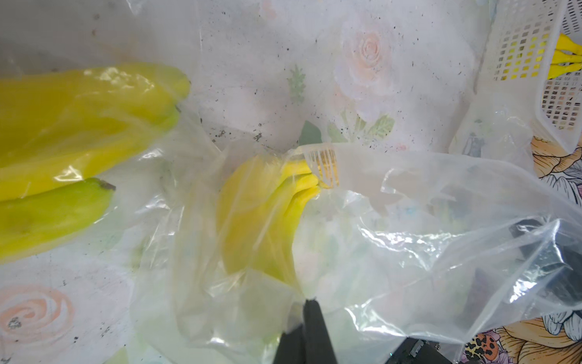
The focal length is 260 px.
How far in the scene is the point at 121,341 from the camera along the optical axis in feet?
0.745

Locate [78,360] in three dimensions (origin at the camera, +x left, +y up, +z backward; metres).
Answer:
(0.159, -0.125, -0.213)

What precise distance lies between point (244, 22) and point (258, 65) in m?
0.033

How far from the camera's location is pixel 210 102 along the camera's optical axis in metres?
0.218

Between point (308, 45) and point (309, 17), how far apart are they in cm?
2.4

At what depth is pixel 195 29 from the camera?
201 millimetres

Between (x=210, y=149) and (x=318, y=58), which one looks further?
(x=318, y=58)

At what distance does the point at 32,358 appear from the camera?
19.8cm

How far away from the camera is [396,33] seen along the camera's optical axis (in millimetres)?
315

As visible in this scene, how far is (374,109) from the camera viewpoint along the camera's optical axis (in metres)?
0.323

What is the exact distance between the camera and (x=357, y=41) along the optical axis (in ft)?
0.935

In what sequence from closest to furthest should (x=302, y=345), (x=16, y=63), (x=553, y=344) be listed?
(x=302, y=345) → (x=16, y=63) → (x=553, y=344)

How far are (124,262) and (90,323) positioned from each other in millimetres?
47

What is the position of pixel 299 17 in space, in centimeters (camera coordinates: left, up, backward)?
(-0.8, 14.6, -24.2)

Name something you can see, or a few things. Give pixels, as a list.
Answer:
- banana [261,219]

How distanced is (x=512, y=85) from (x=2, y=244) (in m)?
0.563

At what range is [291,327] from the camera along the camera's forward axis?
82mm

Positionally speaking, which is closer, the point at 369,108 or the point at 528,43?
the point at 369,108
